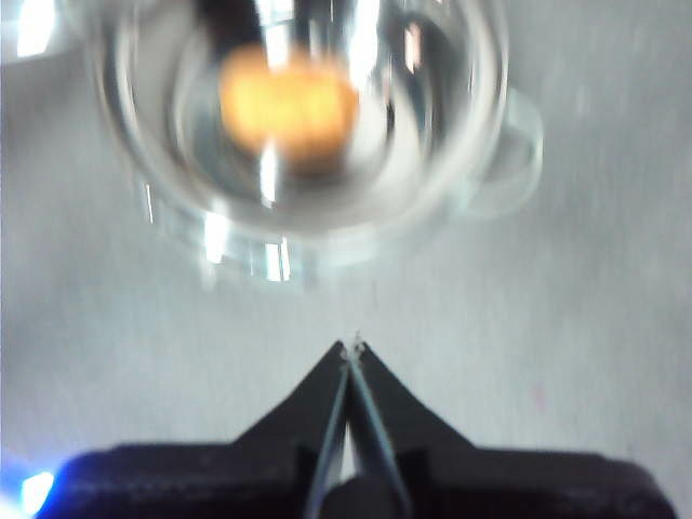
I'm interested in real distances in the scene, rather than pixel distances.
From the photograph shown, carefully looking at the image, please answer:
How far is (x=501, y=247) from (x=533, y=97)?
137 millimetres

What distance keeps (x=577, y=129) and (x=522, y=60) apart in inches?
3.08

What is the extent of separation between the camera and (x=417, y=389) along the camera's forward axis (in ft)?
1.297

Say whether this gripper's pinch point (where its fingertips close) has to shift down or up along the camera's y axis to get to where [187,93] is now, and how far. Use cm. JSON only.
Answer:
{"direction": "up", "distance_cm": 15.1}

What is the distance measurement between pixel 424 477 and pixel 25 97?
1.535 ft

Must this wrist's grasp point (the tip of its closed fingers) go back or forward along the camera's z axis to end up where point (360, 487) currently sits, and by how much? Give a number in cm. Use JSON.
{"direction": "back", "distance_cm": 4.9}

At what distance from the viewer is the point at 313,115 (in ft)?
1.068

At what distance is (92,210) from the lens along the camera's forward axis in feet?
1.287

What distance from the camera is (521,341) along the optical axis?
406 mm

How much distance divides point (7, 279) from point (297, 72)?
27.7 centimetres

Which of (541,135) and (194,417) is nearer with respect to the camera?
(194,417)

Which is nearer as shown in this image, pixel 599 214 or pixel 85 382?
pixel 85 382

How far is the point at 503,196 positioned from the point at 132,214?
0.308 metres

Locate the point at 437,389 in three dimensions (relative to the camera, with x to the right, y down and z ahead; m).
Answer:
(0.067, 0.107, 0.396)

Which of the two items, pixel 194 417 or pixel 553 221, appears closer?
pixel 194 417

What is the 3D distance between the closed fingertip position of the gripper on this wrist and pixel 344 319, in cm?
26.6

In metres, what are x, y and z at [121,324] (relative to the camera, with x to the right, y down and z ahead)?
(-0.182, 0.052, 0.383)

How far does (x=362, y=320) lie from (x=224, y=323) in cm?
11.1

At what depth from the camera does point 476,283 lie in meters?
0.409

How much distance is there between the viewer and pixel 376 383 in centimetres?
10.2

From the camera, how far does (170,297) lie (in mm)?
389

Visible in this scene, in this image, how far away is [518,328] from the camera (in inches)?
16.02

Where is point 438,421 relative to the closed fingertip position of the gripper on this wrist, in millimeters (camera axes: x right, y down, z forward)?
(15, 4, -45)

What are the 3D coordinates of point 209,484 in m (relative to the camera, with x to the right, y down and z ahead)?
(-0.016, 0.024, 0.053)

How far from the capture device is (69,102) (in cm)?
40.2
